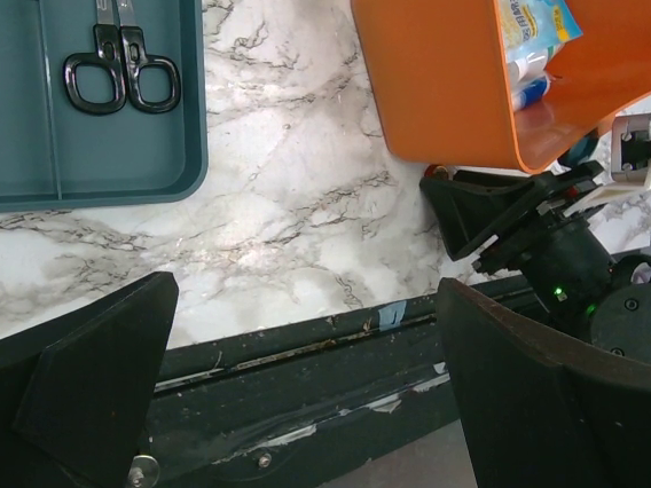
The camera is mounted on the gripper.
[request] For someone facing the lens head-on, which arm, left or right, would have to reach across their body to touch the teal tray at (28, 151)?
[reply] left
[request] Which direction, right or left, would a camera pan that heads away from the blue packet at (535, 17)?
[reply] left
